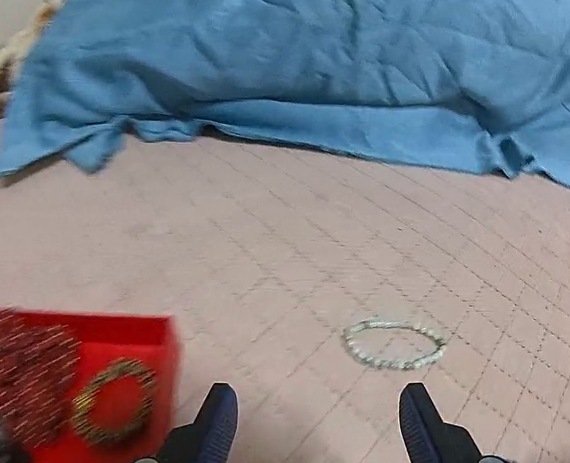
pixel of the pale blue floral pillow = Pale blue floral pillow not found.
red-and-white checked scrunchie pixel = No red-and-white checked scrunchie visible.
